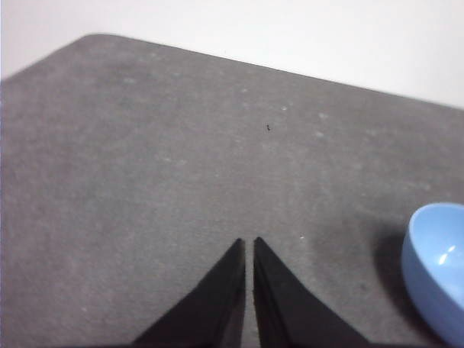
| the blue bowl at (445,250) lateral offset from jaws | right by 6.6 in |
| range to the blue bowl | 11.9 in |
